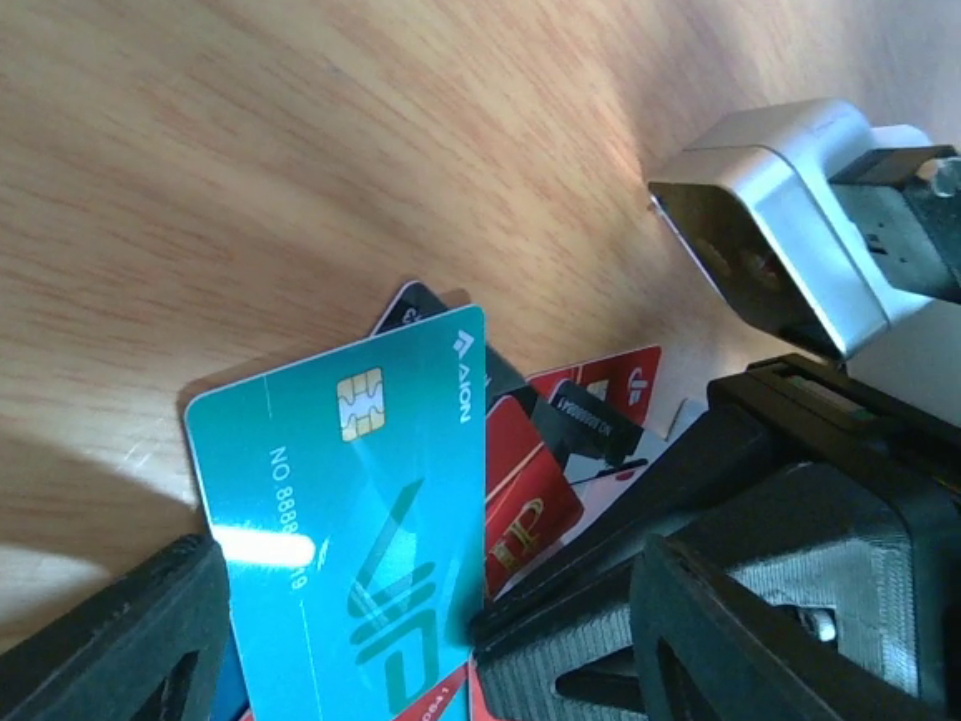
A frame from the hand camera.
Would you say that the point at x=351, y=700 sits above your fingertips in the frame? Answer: no
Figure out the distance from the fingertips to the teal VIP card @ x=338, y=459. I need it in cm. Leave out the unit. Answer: 2
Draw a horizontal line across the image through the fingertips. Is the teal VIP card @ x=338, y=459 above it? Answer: yes
